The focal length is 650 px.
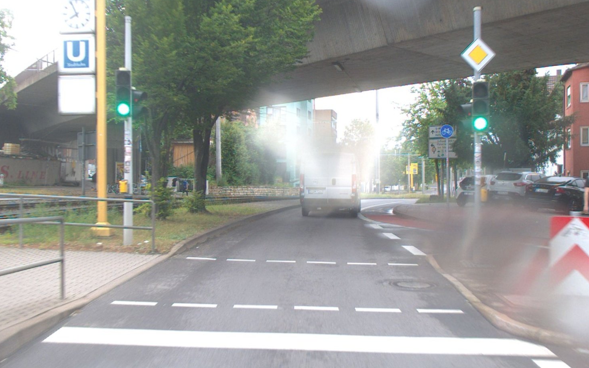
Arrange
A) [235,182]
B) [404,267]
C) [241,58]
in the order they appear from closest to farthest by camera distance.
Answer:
1. [404,267]
2. [241,58]
3. [235,182]

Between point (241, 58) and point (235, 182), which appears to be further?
point (235, 182)

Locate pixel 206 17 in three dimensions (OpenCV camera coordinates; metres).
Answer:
(-2.20, -3.95, 16.04)

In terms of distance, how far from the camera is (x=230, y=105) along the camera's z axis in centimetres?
1824

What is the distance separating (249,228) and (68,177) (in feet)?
188

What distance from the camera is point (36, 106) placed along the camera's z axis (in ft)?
229

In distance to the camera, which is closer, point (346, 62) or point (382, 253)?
point (382, 253)

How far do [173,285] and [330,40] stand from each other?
70.4 ft

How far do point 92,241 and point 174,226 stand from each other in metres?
3.66

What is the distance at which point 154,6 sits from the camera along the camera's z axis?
13.3m

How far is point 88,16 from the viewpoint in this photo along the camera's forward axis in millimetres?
12808

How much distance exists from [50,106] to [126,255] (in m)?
59.8

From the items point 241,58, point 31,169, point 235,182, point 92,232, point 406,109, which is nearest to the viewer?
point 92,232

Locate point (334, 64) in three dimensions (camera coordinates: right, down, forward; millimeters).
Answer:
(1815, -5224, 29735)

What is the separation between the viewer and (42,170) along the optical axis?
216 feet

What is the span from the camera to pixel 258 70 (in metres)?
17.0

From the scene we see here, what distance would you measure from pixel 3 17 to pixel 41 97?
1834 centimetres

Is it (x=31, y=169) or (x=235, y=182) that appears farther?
(x=235, y=182)

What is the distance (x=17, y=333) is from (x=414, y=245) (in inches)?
383

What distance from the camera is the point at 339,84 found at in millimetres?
35440

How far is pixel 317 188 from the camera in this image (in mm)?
22290

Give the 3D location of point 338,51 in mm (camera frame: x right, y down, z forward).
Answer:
(1961, -5593, 28582)

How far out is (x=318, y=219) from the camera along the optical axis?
2138 cm
